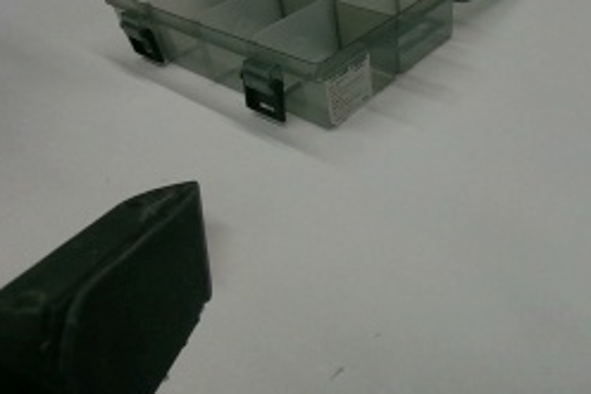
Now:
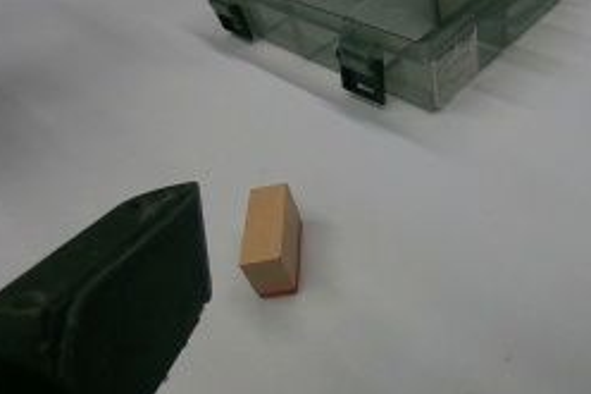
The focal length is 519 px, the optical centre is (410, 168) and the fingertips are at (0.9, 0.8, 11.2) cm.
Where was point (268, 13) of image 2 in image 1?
[179, 38]
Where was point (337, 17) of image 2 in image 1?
[241, 41]
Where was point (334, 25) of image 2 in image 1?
[239, 48]
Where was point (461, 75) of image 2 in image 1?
[355, 96]
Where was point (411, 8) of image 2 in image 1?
[313, 36]
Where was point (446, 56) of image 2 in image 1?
[340, 77]
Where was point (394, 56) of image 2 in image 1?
[296, 79]
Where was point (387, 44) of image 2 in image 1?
[286, 65]
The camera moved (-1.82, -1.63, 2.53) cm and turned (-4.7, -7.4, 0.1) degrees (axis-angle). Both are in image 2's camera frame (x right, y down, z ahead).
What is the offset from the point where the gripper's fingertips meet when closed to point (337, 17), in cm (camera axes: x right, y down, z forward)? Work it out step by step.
In image 1: (241, 41)
Lens distortion: small
With the camera's turn undone = (241, 41) rotated by (4.7, 7.4, -0.1) degrees = (309, 0)
Shift in x = 309 − 337 = -28 px
Pixels from centre = 309 − 410 = -101 px
Depth = (focal length × move right − pixels from centre × move ahead) / shift = (519 × (-1.82) − (-101) × 2.53) / (-28) = (-944.58 − (-255.53)) / (-28) = -689.05 / (-28) = 24.6 cm
Right of the camera = (x − centre x) × depth / focal length = (337 − 410) × 24.6 / 519 = -3.5 cm
Down from the camera = (y − centre y) × depth / focal length = (17 − 168) × 24.6 / 519 = -7.2 cm
Offset = (right, down, depth) − fingertips = (-3.5, -7.2, 24.6) − (0.9, 0.8, 11.2) = (-4.4, -8.0, 13.4) cm
Between the fingers? no
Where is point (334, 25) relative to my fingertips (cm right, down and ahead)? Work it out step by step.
In image 1: (239, 48)
Lens distortion: small
With the camera's turn undone = (239, 48) rotated by (4.7, 7.4, -0.1) degrees = (308, 7)
Shift in x = 308 − 334 = -26 px
Pixels from centre = 308 − 410 = -102 px
Depth = (focal length × move right − pixels from centre × move ahead) / shift = (519 × (-1.82) − (-102) × 2.53) / (-26) = (-944.58 − (-258.06)) / (-26) = -686.52 / (-26) = 26.4 cm
Right of the camera = (x − centre x) × depth / focal length = (334 − 410) × 26.4 / 519 = -3.9 cm
Down from the camera = (y − centre y) × depth / focal length = (25 − 168) × 26.4 / 519 = -7.3 cm
Offset = (right, down, depth) − fingertips = (-3.9, -7.3, 26.4) − (0.9, 0.8, 11.2) = (-4.8, -8.1, 15.2) cm
Between the fingers? no
